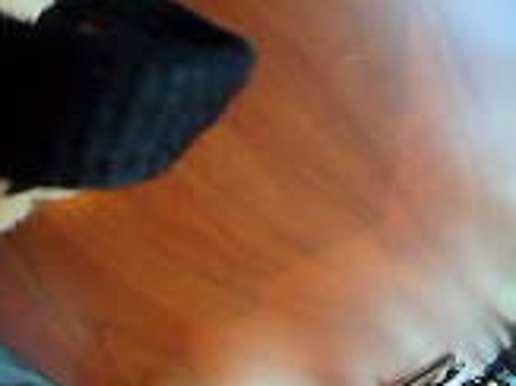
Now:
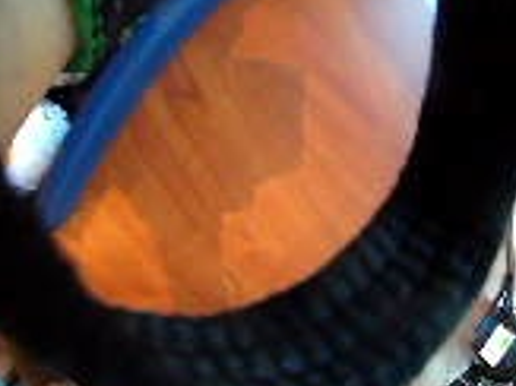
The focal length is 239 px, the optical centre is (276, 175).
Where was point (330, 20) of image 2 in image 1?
out of view
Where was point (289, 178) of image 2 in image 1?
out of view
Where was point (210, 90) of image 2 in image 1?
out of view
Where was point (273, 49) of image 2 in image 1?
out of view
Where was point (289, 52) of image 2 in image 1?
out of view
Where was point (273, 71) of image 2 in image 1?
out of view
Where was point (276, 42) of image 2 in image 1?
out of view
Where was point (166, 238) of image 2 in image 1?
out of view
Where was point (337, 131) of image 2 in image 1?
out of view
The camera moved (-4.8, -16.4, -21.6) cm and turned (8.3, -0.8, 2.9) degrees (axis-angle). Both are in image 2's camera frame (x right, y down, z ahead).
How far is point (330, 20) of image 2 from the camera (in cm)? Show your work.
Same point in image 1: out of view, so can't triangulate
Depth by eye ≈ 20.7 cm
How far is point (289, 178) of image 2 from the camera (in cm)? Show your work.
Same point in image 1: out of view, so can't triangulate
Depth by eye ≈ 23.7 cm
